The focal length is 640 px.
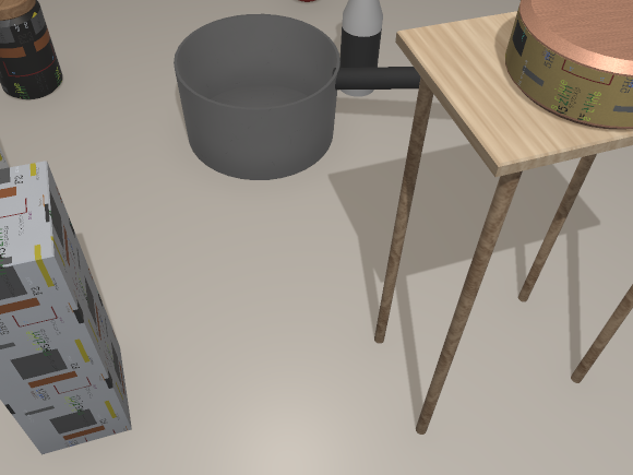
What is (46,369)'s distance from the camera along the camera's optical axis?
15.93 inches

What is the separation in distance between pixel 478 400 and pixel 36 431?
1.101 ft

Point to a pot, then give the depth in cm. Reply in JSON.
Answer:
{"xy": [266, 78], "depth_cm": 77.3}

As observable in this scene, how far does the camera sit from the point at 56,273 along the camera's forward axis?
34.4cm

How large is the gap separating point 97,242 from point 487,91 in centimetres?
43.5

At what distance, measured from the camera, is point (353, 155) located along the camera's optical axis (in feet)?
2.320

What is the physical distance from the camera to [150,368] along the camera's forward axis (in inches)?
20.89

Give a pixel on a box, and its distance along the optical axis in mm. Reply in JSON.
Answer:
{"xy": [40, 313], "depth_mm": 365}

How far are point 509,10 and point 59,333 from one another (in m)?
0.785

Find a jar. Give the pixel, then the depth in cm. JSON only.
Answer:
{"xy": [16, 38], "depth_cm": 69.1}

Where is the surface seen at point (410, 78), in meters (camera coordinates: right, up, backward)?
(0.093, 0.157, -0.629)

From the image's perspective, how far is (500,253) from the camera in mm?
621

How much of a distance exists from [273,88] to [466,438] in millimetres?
466

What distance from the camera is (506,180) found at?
0.292 m

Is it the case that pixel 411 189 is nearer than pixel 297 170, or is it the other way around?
pixel 411 189

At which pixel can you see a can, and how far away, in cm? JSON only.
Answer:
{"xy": [594, 49], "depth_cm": 26.4}

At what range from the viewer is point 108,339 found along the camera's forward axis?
47.9 cm

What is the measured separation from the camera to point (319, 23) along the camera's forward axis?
0.881m

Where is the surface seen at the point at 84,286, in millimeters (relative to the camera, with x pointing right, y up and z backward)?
(-150, -32, -417)

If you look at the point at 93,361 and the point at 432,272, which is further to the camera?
the point at 432,272

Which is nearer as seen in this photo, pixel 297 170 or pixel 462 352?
pixel 462 352
